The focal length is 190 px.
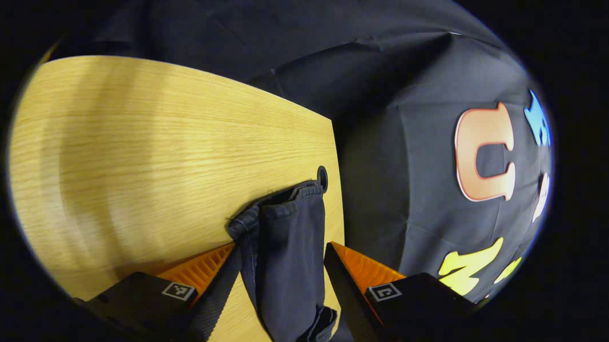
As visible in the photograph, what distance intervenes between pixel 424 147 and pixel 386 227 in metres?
0.25

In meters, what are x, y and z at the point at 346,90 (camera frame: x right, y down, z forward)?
(0.118, -0.249, 0.445)

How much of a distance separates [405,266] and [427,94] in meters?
0.54

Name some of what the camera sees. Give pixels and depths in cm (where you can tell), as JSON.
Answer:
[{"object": "black cloth wall", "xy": [379, 151], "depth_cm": 42.2}, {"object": "jeans", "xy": [288, 248]}, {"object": "table", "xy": [151, 151], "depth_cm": 8.0}]

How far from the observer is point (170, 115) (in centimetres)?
9.2

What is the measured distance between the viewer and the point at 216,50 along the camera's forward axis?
13.24 inches

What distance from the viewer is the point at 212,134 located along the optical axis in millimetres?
127

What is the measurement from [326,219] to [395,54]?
51.0cm

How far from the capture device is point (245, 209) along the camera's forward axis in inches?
5.92

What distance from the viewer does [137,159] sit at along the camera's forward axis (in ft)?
0.23

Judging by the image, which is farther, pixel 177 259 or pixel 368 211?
pixel 368 211

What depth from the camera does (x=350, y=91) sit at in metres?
0.44

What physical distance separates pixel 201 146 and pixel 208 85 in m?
0.06

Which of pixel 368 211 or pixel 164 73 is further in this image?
pixel 368 211

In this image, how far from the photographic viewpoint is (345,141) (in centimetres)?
46.5

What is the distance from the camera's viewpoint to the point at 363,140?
0.44 metres

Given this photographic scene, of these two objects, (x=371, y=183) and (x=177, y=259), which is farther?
(x=371, y=183)

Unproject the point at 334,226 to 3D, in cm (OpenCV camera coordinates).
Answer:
(7.0, 14.2, 39.6)
